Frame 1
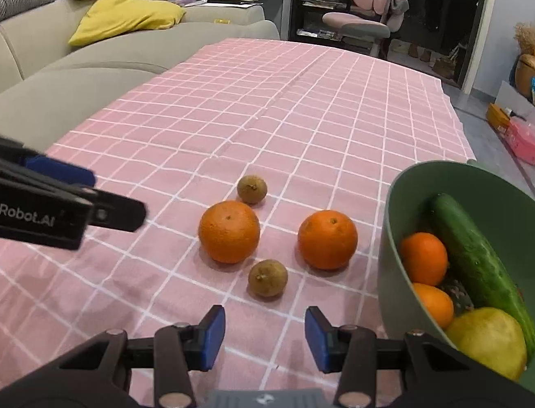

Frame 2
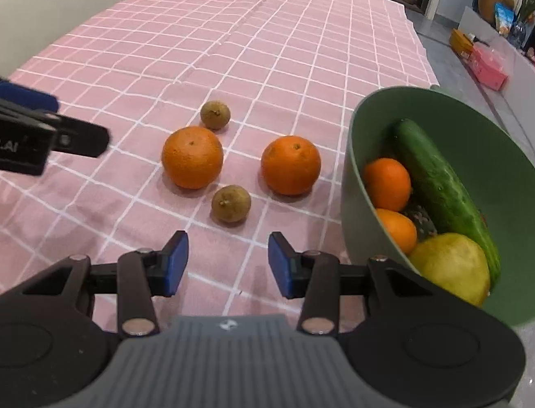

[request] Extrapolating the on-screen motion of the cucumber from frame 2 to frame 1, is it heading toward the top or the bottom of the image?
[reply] the bottom
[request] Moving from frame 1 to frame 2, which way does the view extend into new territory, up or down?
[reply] down
